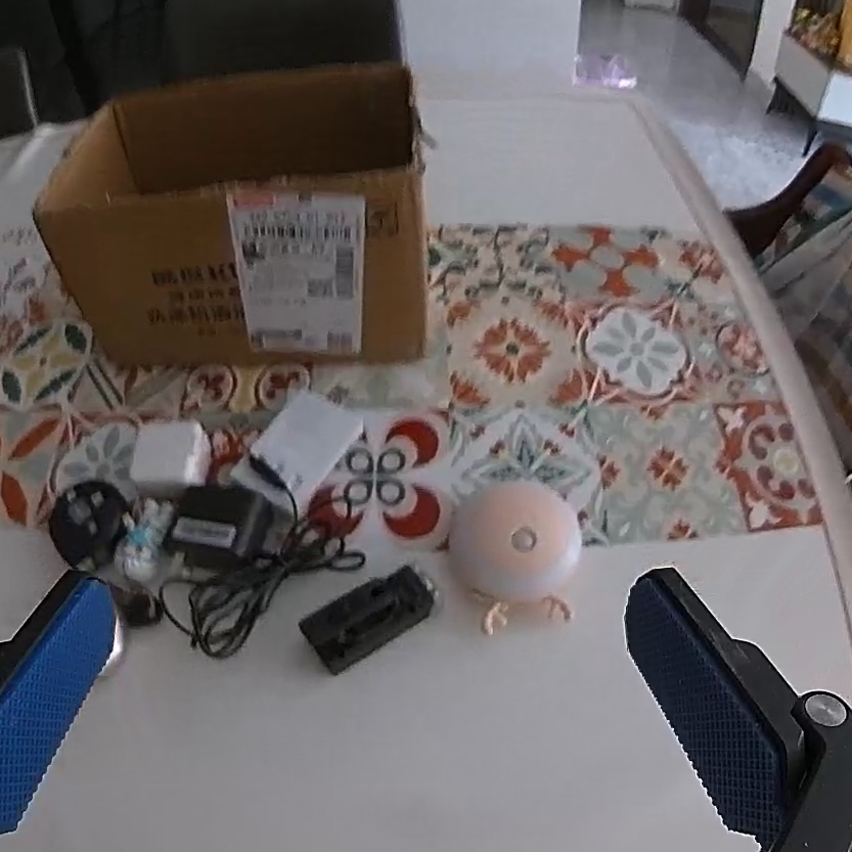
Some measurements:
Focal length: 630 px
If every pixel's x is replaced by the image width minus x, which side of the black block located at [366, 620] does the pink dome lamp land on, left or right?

left

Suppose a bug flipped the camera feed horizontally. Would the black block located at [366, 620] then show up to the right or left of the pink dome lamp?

right

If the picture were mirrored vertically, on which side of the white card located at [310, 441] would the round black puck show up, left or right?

left

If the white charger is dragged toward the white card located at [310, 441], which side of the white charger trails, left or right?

left

